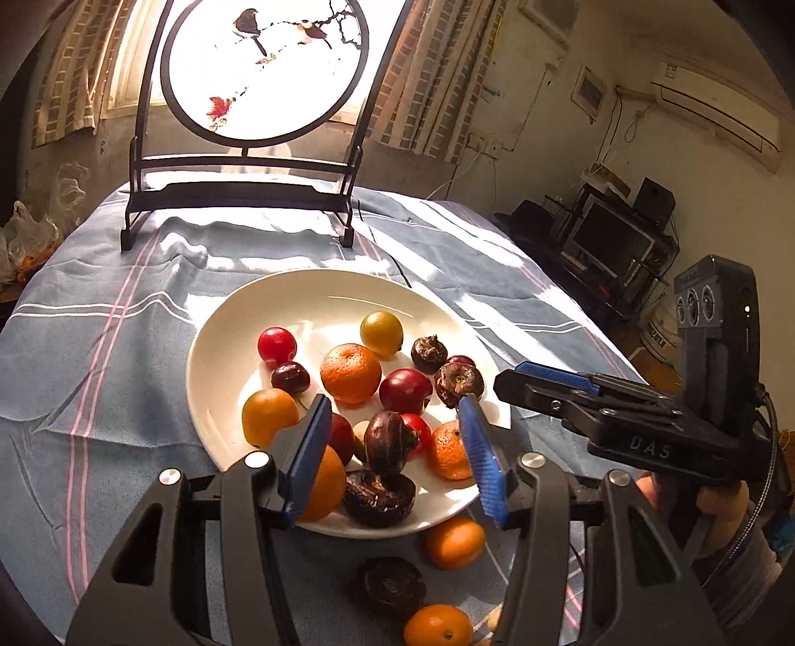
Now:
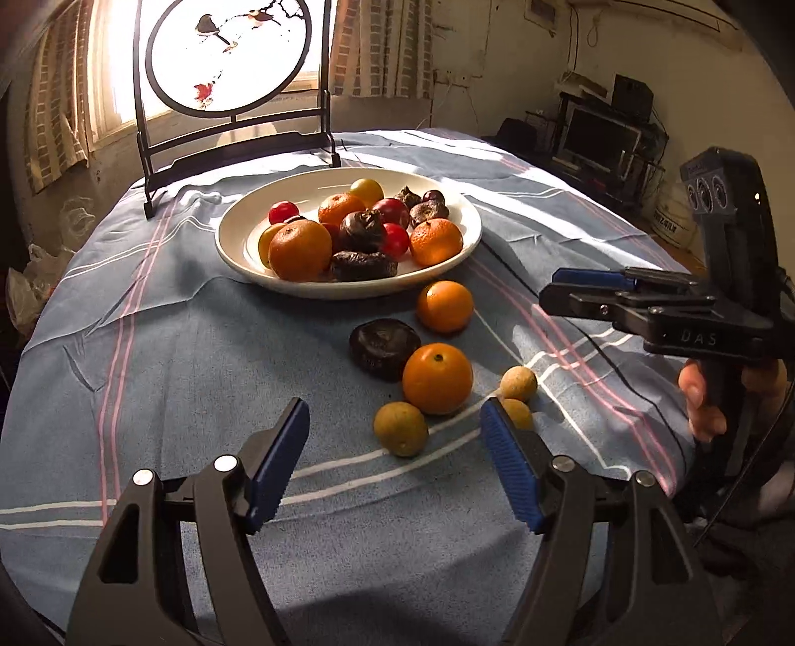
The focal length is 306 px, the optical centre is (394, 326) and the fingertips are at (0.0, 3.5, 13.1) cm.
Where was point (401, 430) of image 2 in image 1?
out of view
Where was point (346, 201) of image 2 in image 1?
[360, 365]
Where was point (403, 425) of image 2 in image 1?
out of view
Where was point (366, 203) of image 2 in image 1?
[382, 359]
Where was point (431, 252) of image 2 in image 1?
[453, 471]
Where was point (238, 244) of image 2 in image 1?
[219, 369]
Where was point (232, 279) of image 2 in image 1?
[204, 453]
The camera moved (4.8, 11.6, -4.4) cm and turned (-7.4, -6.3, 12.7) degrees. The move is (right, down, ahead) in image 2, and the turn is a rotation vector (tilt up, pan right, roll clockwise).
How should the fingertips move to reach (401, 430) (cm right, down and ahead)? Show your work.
Same point in image 1: out of view, so can't triangulate
Depth by eye ~ 13.6 cm
Right of the camera ~ 0.3 cm
Down from the camera ~ 4.8 cm
Offset = (right, down, depth) - fingertips = (0.3, 4.8, 13.6) - (0.0, 3.5, 13.1) = (0.3, 1.3, 0.5) cm
Would closing now pinch that exact spot? maybe
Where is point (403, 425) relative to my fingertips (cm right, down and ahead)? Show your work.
Same point in image 1: out of view, so can't triangulate
Depth by eye ~ 13.7 cm
Right of the camera ~ 0.4 cm
Down from the camera ~ 4.6 cm
Offset = (right, down, depth) - fingertips = (0.4, 4.6, 13.7) - (0.0, 3.5, 13.1) = (0.4, 1.1, 0.6) cm
Would closing now pinch that exact spot? maybe
